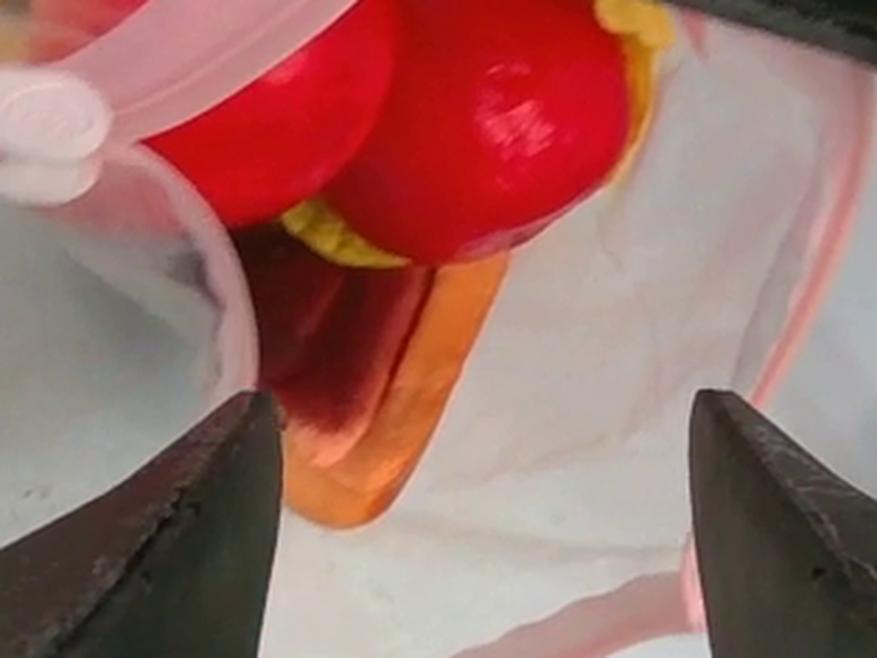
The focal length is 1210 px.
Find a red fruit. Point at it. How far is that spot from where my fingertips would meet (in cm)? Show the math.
Where the fingertips would meet: pixel (484, 420), depth ≈ 14.9 cm
Red fruit: pixel (500, 135), depth ≈ 22.8 cm
Forward = object depth - fingertip depth = 22.8 - 14.9 = 7.9 cm
Right of the fingertips ≈ 0.2 cm
Down from the fingertips ≈ -4.4 cm
Distance = sqrt(forward^2 + right^2 + down^2) = sqrt(7.9^2 + 0.2^2 + (-4.4)^2) = 9.0 cm
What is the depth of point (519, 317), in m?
0.390
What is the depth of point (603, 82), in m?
0.230
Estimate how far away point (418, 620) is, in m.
0.334
